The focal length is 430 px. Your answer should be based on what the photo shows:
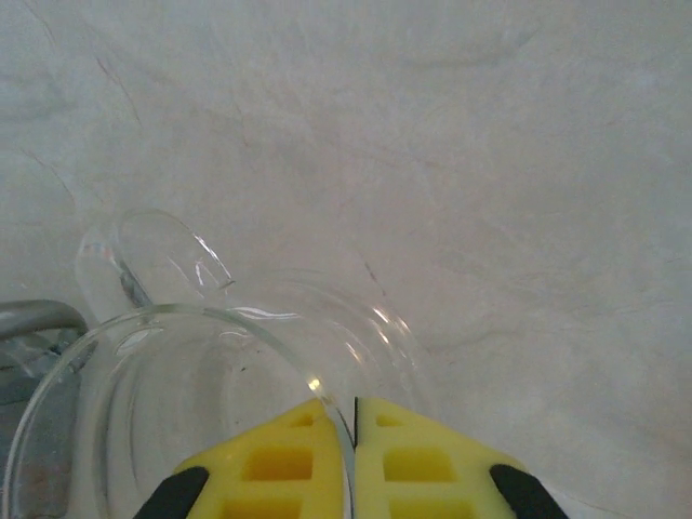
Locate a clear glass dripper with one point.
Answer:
[162,411]

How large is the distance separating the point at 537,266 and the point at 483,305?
1.15 inches

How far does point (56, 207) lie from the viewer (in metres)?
0.224

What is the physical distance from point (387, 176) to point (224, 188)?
81mm

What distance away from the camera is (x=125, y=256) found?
8.43 inches

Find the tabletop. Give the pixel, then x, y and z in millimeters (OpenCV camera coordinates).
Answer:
(433,130), at (44, -63, 203)

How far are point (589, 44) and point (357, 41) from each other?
0.112m

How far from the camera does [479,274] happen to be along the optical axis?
18.9 cm

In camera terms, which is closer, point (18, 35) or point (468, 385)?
point (468, 385)

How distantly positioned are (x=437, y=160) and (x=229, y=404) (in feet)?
0.488

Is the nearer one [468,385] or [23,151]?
[468,385]

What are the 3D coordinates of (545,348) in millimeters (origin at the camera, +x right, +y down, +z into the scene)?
(87, 37, 180)

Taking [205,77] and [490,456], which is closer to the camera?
[490,456]

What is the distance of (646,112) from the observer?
0.191m

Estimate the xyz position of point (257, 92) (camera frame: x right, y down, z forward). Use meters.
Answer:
(-0.043, -0.087, 0.219)

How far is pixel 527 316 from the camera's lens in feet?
0.601

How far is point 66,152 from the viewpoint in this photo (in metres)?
0.229

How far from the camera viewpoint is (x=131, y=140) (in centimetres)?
22.5

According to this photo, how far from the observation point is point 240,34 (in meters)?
0.227
